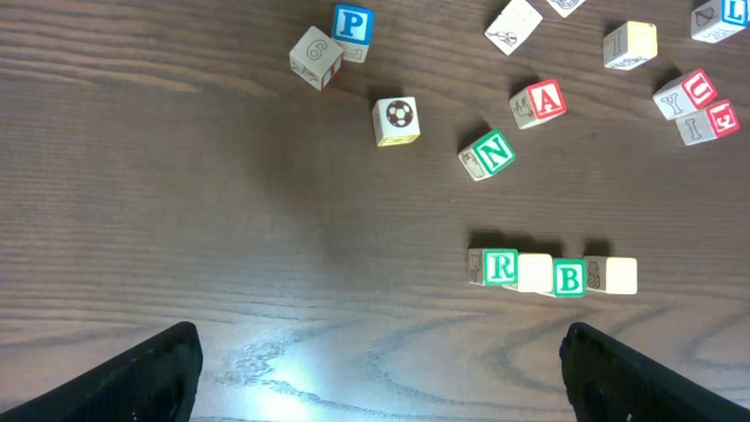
1. Planning a pinch grasp: is the wooden block seen at column 485, row 157 narrower than the 7.6 cm finger gap?
yes
2. Would the cube seen at column 316, row 54 make it through a 2 cm-wide passage?
no
3. How far into the scene is the cube seen at column 316, row 54, counting from the camera?
28.9 cm
